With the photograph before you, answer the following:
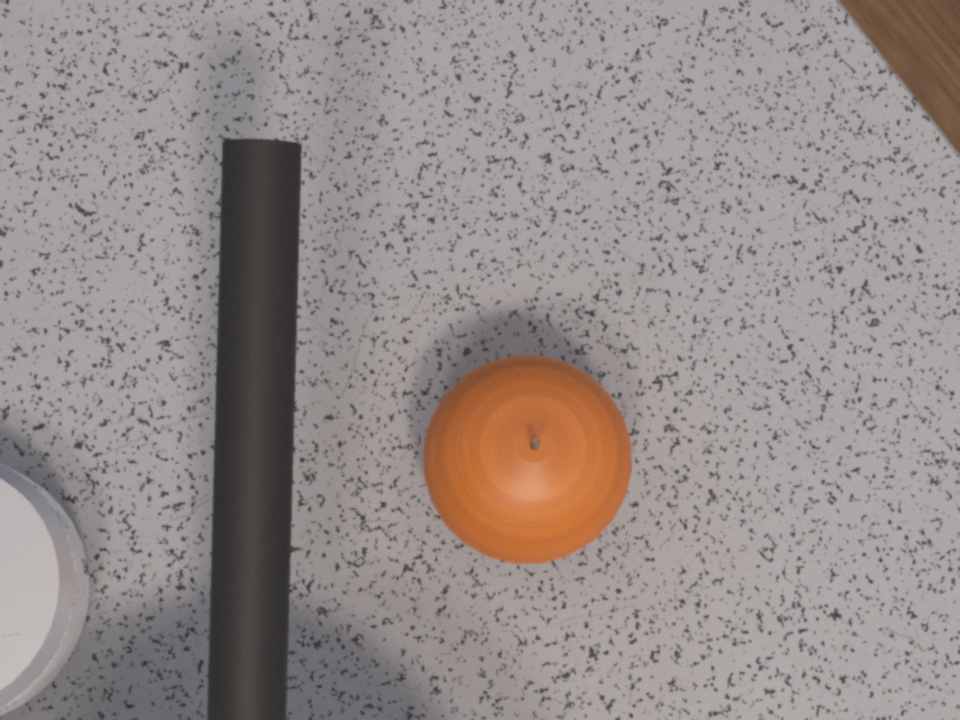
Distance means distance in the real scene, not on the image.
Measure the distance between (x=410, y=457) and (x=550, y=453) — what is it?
74mm

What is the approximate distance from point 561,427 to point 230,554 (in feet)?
0.37

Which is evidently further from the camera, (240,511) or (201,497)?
(201,497)

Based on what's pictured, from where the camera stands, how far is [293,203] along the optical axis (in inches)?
19.14

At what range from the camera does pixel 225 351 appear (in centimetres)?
48.4

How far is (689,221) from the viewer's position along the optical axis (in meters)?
0.61

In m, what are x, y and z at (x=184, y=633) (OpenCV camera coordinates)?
(-0.096, 0.089, 0.579)

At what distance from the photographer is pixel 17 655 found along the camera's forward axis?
542mm

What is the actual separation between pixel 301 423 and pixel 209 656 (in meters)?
0.12

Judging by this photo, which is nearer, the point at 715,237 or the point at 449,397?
the point at 449,397

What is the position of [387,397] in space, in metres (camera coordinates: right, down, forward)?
(-0.031, 0.013, 0.596)

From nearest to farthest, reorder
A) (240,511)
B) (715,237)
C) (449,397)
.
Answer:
(240,511)
(449,397)
(715,237)

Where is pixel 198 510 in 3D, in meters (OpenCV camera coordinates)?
(-0.093, 0.050, 0.587)

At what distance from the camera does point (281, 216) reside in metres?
0.48

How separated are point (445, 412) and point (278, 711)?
0.365 feet

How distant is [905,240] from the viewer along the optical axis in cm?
61.3

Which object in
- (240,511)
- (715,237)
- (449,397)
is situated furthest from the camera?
(715,237)

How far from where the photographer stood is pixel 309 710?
22.70 inches

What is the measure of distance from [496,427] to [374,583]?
8.3 cm

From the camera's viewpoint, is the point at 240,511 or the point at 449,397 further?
the point at 449,397

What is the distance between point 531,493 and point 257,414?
0.10 m

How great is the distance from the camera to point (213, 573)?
1.596ft

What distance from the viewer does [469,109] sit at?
615 millimetres
